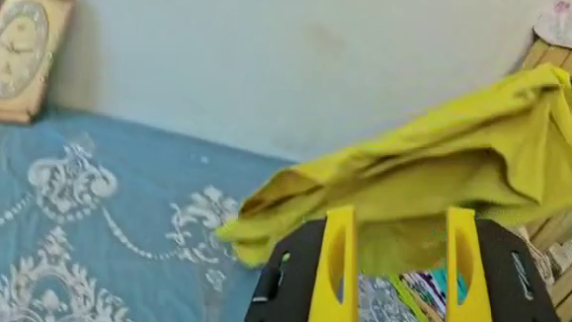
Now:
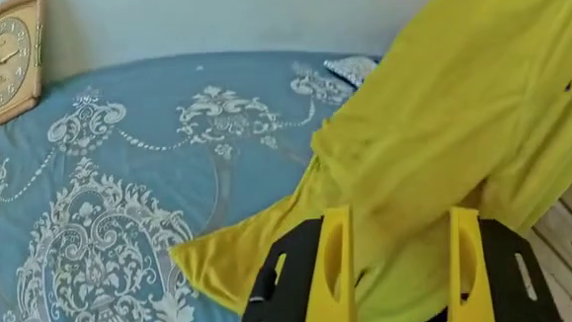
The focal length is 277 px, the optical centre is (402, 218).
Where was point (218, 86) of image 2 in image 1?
[220, 189]
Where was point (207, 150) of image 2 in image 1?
[197, 274]
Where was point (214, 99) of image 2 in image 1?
[214, 206]
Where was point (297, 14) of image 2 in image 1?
[314, 128]
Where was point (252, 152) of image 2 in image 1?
[246, 288]
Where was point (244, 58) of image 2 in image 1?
[252, 161]
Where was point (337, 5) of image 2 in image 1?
[353, 128]
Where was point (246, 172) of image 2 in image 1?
[238, 313]
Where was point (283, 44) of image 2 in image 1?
[292, 155]
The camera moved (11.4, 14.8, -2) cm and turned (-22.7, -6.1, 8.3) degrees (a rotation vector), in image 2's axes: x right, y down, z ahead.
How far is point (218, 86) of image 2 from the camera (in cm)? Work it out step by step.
Same point in image 1: (220, 189)
Lens distortion: too large to triangulate
Depth by eye ~ 81.2 cm
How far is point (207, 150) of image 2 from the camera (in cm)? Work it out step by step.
Same point in image 1: (197, 274)
Lens distortion: too large to triangulate
Depth by eye ~ 62.7 cm
